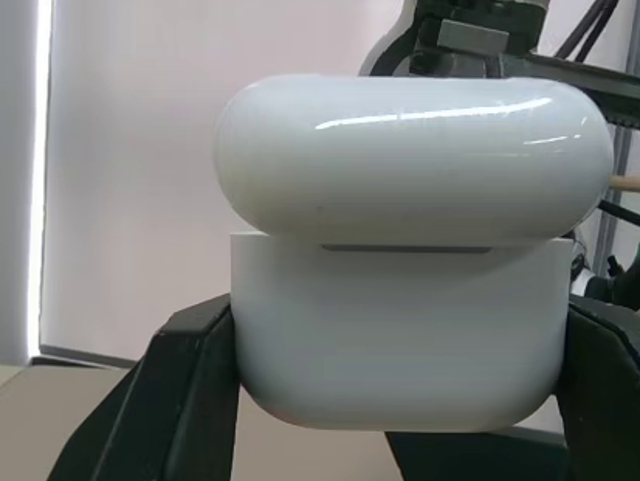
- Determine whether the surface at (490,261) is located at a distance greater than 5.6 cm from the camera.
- yes
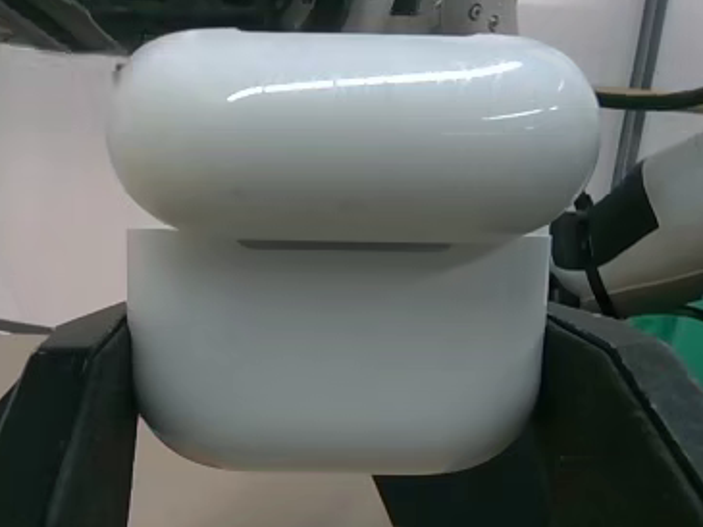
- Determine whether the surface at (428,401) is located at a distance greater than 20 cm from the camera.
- no
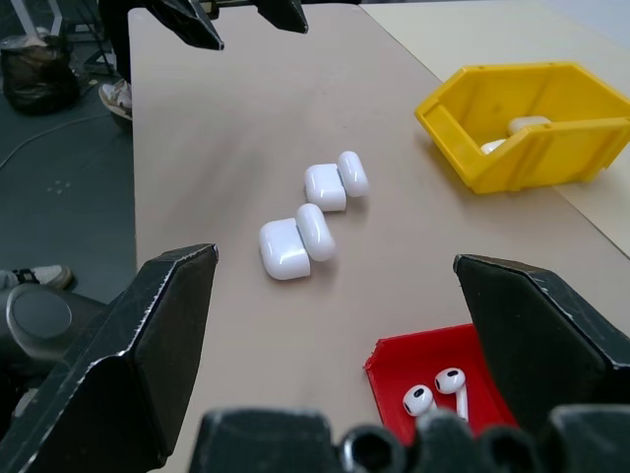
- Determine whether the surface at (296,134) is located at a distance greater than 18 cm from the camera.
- yes
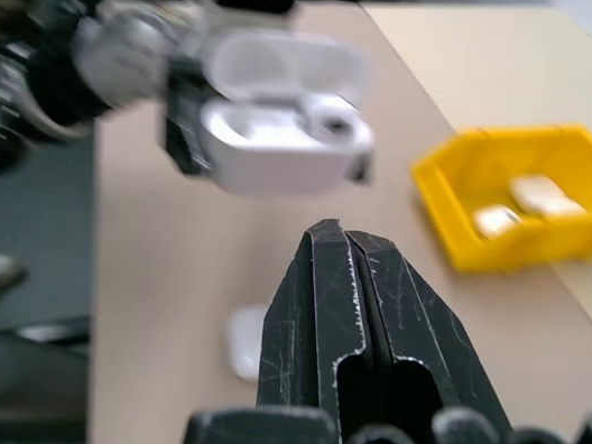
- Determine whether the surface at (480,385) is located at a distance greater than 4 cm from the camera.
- yes
